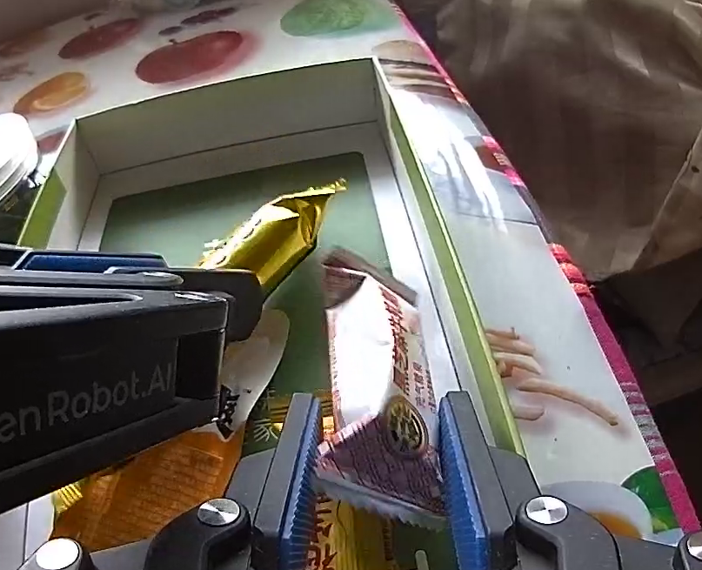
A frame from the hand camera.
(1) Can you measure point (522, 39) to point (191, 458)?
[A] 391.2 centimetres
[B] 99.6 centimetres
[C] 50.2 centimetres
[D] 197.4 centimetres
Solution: [C]
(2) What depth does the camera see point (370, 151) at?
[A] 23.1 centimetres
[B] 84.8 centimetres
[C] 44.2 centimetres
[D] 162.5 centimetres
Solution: [A]
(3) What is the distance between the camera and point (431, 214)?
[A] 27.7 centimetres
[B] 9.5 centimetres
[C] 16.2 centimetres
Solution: [C]
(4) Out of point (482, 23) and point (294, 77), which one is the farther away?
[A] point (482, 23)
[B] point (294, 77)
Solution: [A]
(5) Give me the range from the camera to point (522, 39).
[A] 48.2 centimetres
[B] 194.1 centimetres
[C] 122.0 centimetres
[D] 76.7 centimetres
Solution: [A]
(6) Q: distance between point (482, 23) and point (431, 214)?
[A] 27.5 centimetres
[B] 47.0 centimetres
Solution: [B]
